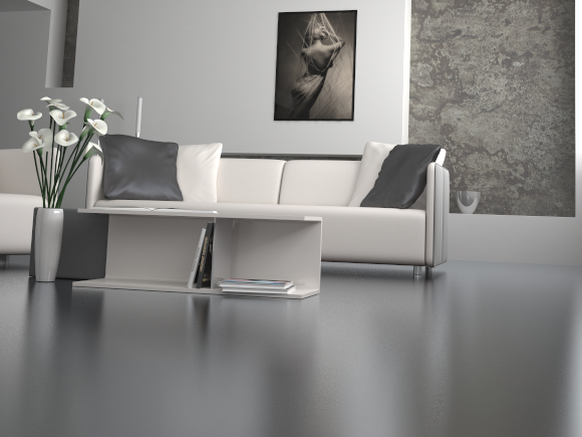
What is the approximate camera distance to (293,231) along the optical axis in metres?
3.76

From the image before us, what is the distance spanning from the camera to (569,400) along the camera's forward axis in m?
1.63

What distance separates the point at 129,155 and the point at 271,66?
2.46m

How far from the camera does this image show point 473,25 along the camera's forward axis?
7.70 metres

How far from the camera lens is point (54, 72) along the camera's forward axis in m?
8.82

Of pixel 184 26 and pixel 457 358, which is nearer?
pixel 457 358

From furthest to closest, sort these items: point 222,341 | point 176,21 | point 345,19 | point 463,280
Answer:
point 176,21 > point 345,19 > point 463,280 > point 222,341

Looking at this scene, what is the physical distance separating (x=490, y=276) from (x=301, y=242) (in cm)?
193

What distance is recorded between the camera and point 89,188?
5.73m

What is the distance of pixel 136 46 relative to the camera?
27.6ft

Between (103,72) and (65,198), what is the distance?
125cm

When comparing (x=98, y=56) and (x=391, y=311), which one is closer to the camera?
(x=391, y=311)

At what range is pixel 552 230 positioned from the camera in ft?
23.7

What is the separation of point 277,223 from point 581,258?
4153 millimetres

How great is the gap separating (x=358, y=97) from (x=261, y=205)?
260cm

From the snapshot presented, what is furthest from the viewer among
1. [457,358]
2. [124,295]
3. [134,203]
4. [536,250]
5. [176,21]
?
[176,21]

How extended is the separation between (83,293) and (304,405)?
2034 millimetres

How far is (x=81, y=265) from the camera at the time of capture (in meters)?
4.06

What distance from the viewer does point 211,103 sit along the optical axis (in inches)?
321

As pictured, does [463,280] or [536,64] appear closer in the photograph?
[463,280]

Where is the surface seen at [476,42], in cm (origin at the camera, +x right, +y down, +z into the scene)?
(165, -155, 769)

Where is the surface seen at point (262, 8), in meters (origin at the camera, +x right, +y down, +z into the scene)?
(-0.27, -1.93, 8.02)

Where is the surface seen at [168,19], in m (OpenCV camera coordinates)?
(-1.17, -1.89, 8.30)
